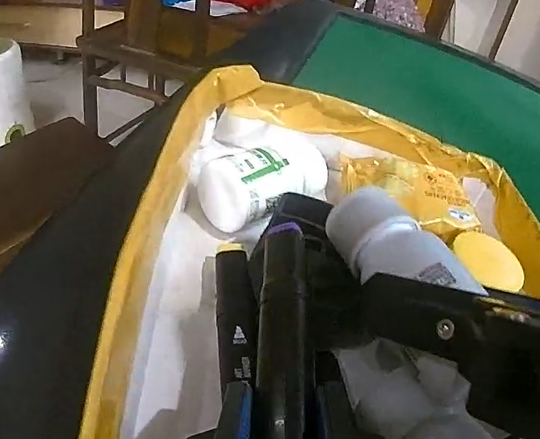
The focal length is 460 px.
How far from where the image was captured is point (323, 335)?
140 millimetres

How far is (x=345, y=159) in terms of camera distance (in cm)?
23.8

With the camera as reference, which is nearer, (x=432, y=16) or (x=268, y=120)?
(x=268, y=120)

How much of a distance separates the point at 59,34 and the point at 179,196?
2173 mm

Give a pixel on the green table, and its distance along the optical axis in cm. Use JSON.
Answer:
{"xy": [454, 102], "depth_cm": 42.8}

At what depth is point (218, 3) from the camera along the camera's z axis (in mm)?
1867

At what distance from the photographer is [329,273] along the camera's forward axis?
15.6 centimetres

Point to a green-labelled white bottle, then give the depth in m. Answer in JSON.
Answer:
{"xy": [261, 177], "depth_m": 0.191}

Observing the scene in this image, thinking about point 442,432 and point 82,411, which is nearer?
point 442,432

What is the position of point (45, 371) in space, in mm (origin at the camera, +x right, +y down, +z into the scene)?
(-83, 53, 147)

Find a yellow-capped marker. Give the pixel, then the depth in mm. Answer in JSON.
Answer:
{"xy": [231, 311], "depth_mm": 151}

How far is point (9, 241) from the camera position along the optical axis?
1.796 ft

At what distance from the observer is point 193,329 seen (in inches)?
6.40

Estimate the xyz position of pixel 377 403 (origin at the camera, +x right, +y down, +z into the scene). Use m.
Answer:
(0.033, 0.055, 0.130)

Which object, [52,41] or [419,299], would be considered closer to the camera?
[419,299]

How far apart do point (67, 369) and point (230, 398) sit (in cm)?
7.9

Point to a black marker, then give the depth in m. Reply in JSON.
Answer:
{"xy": [279, 355], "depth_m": 0.117}

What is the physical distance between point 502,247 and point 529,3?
2.236m

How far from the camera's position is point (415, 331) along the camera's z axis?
10.5cm

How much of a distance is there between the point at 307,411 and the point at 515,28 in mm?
2354

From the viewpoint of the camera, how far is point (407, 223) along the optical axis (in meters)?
0.140

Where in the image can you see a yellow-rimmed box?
(126,326)
